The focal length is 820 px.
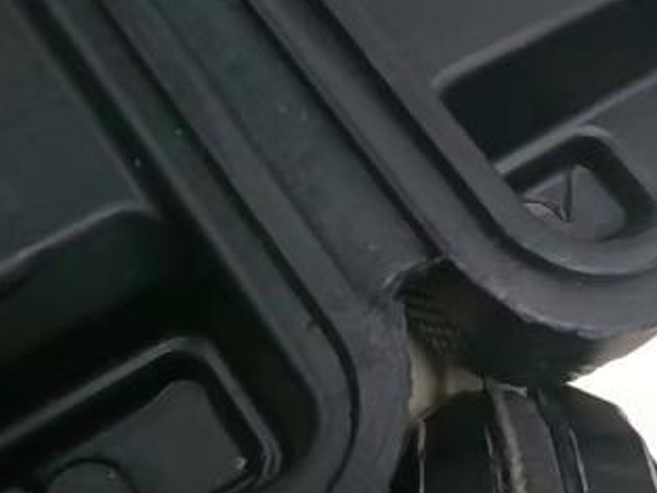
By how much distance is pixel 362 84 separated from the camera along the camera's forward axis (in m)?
0.082

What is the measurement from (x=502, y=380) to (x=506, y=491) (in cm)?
1.8

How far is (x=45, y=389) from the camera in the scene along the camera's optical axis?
90mm

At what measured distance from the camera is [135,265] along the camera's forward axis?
0.276 ft

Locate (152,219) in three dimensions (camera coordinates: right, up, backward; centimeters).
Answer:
(-1.6, 0.2, -8.1)

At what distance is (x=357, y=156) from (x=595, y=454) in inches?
1.39

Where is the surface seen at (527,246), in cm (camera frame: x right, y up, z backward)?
(1.7, 0.0, -7.1)

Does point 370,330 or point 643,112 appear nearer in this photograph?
point 370,330

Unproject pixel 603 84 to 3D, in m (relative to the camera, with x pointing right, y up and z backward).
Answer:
(0.034, 0.020, -0.101)

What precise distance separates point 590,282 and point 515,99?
31 mm

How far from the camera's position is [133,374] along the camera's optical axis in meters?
0.092

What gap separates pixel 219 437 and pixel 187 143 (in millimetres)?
31

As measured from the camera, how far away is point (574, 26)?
0.093 metres

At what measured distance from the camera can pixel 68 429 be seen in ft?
0.298

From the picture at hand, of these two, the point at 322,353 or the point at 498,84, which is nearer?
the point at 322,353

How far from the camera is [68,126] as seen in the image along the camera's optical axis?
85 mm

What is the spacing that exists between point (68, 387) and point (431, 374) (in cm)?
4.0

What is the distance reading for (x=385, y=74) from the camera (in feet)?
0.264

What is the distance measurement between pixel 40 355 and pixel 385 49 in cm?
4.5

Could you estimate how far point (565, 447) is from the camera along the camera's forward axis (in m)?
0.074

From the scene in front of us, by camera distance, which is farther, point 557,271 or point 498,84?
point 498,84
